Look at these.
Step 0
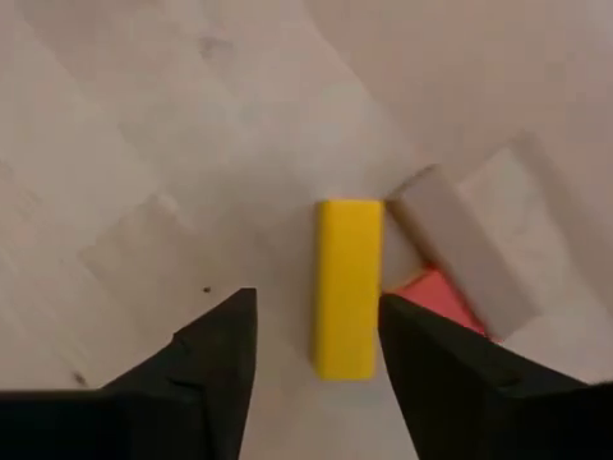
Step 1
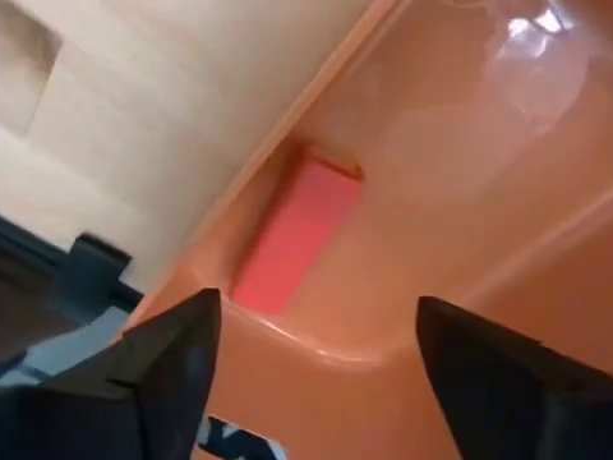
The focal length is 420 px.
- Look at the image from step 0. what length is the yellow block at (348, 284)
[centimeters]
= 7.2
